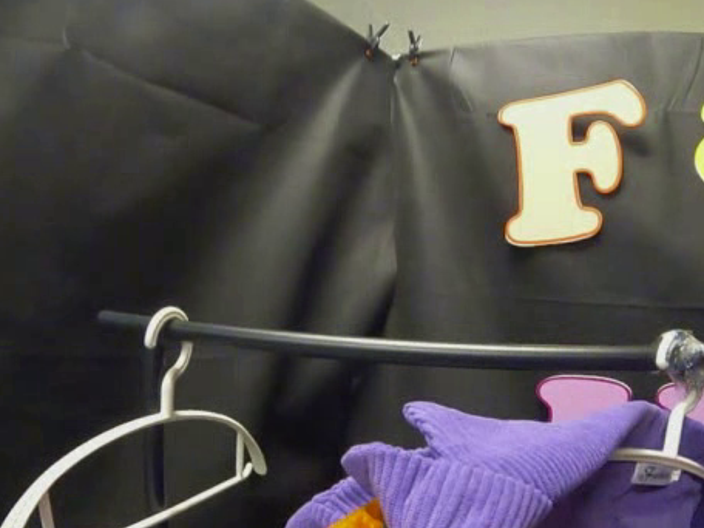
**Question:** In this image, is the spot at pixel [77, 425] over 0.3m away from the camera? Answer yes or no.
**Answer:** yes

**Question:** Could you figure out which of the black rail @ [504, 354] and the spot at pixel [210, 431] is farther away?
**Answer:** The spot at pixel [210, 431] is deeper.

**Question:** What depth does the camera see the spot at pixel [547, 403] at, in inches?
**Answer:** About 28.7in.

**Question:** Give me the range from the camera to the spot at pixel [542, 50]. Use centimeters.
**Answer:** Its depth is about 93.2cm.

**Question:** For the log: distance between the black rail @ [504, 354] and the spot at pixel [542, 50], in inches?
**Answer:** ~36.7in

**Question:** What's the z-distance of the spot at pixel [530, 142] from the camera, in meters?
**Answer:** About 0.867m from the camera.

